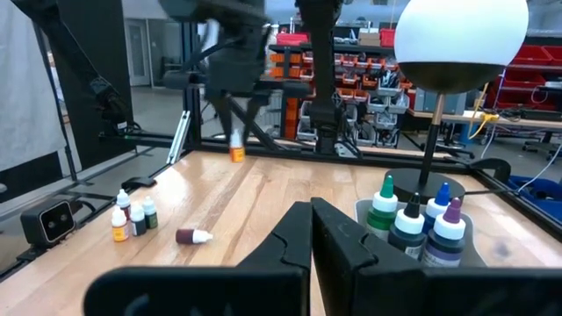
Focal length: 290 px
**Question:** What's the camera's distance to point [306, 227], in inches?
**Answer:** 3.1 inches

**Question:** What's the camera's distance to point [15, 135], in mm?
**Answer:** 1913 millimeters

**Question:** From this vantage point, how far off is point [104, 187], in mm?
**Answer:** 2300 millimeters

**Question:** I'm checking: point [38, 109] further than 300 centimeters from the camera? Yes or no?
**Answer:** no

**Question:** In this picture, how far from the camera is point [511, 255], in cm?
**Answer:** 40.3 centimeters

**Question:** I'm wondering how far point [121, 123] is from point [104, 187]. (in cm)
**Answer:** 183.6 centimeters

